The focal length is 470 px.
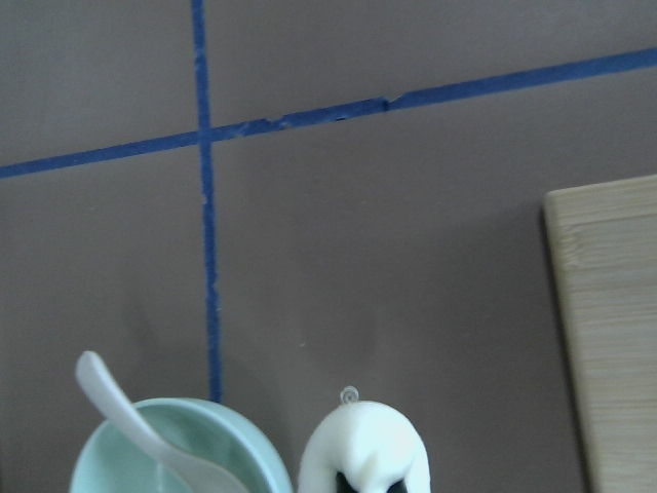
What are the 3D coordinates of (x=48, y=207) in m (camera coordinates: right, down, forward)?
(-0.220, -0.029, 0.371)

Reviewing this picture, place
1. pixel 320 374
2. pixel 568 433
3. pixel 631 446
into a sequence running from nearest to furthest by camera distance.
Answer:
pixel 631 446, pixel 568 433, pixel 320 374

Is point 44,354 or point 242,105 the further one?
point 44,354

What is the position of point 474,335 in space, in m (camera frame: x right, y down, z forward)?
(0.084, 0.052, 0.271)

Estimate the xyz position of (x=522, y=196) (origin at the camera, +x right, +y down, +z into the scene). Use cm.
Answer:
(11.0, -2.7, 26.9)

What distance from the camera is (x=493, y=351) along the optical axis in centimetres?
26.7

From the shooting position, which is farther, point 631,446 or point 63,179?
point 63,179

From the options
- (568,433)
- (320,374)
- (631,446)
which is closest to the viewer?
(631,446)

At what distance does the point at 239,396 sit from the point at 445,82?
23.9 cm

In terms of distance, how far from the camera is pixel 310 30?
316mm

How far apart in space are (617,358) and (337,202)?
0.574ft

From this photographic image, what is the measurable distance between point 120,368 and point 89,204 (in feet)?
0.409

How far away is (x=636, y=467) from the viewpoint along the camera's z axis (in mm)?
229

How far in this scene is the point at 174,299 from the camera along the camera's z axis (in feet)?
1.090

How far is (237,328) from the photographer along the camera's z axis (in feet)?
1.039

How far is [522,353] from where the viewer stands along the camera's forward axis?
10.32 inches

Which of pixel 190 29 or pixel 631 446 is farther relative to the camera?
pixel 190 29

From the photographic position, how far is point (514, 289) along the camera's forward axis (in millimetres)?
266

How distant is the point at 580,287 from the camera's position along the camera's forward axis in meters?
0.242

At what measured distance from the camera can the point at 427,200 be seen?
28.6 centimetres

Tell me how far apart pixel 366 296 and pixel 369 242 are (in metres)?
0.033

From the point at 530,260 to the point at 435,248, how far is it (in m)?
0.052

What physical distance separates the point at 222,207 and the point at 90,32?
18.7 centimetres
